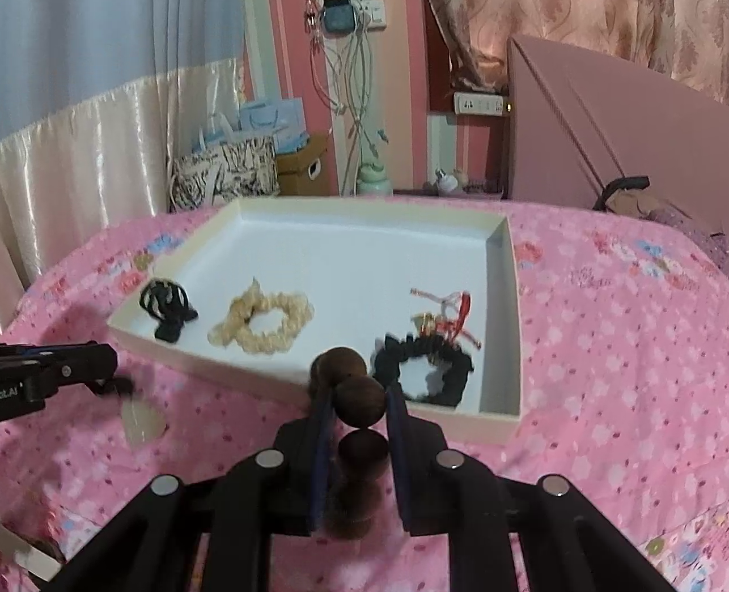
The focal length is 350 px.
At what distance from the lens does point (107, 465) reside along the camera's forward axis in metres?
0.178

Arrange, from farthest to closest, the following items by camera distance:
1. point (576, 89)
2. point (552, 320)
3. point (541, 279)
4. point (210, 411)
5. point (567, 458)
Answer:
point (576, 89)
point (541, 279)
point (552, 320)
point (210, 411)
point (567, 458)

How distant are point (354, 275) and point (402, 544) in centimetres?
23.5

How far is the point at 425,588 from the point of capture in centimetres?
12.6

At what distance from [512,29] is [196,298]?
1036mm

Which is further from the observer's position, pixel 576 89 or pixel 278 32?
pixel 278 32

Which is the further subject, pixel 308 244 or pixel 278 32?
pixel 278 32

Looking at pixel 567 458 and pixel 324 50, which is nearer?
pixel 567 458

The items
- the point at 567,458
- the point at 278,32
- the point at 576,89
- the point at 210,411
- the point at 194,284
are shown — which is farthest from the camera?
the point at 278,32

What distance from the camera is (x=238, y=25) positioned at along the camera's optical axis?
2.533ft

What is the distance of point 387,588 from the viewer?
12.8cm

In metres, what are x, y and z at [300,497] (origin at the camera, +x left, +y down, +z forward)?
(0.013, 0.043, 0.065)

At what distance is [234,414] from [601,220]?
47.9 centimetres

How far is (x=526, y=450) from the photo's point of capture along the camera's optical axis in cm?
18.2

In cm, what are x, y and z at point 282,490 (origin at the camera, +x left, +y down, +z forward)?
(1.8, 4.3, 6.8)

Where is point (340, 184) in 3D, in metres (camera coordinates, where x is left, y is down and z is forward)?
(0.076, -0.368, 1.110)

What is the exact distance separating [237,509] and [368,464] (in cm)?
5.5

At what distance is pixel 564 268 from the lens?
0.310m

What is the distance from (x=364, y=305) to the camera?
295mm

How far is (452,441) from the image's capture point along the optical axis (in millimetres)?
195

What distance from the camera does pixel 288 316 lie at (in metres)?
0.277

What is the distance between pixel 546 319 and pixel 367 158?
907 millimetres

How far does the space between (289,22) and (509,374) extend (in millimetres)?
1072
